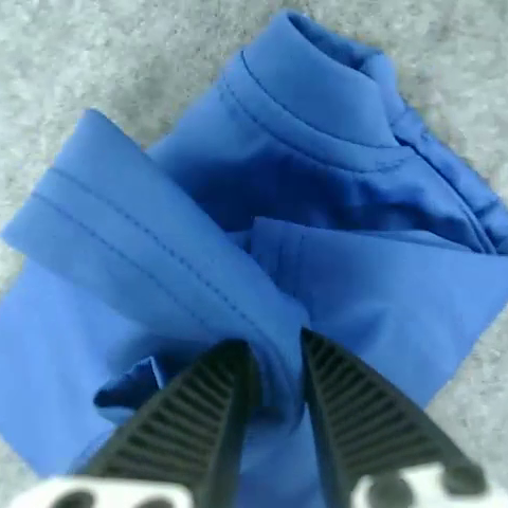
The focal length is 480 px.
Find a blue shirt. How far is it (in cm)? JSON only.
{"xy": [395, 286], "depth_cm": 14.6}
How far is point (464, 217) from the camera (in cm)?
14.8
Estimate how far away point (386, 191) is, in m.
0.150
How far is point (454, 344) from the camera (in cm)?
14.9
